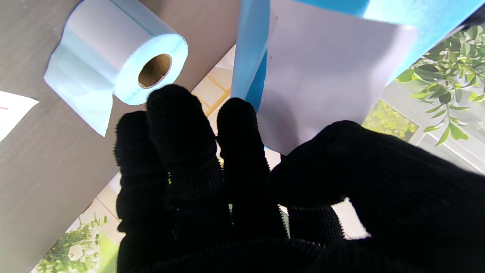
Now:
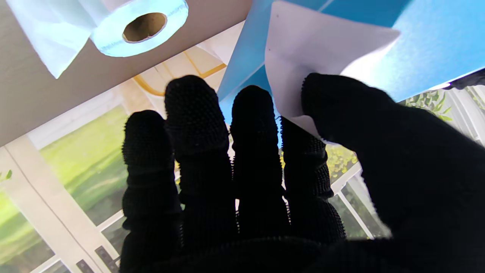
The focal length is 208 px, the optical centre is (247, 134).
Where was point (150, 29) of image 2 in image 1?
[162, 70]
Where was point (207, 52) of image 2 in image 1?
[226, 68]
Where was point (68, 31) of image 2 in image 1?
[97, 97]
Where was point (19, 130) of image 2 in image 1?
[100, 183]
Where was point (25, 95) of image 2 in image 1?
[94, 155]
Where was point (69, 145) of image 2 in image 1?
hidden
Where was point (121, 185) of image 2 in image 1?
hidden
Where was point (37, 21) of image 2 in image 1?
[75, 97]
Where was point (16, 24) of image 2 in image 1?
[67, 104]
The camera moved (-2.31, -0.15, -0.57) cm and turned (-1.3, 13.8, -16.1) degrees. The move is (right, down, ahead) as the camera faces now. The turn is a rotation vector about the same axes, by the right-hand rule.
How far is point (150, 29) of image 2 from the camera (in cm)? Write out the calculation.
Match in image 1: (162, 70)
Lens distortion: small
Without the rotation = (162, 70) rotated by (1.3, -13.8, 16.1) degrees = (122, 24)
Parallax in x = 122 − 150 = -28 px
Pixels from centre = 122 − 247 = -125 px
Depth = (focal length × move right − pixels from centre × move ahead) / parallax = (208 × (-2.31) − (-125) × (-0.57)) / (-28) = (-480.48 − 71.25) / (-28) = -551.73 / (-28) = 19.7 cm
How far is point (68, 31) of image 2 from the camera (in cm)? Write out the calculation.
Match in image 1: (97, 97)
Lens distortion: small
Without the rotation = (97, 97) rotated by (1.3, -13.8, 16.1) degrees = (25, 24)
Parallax in x = 25 − 68 = -43 px
Pixels from centre = 25 − 247 = -222 px
Depth = (focal length × move right − pixels from centre × move ahead) / parallax = (208 × (-2.31) − (-222) × (-0.57)) / (-43) = (-480.48 − 126.54) / (-43) = -607.02 / (-43) = 14.1 cm
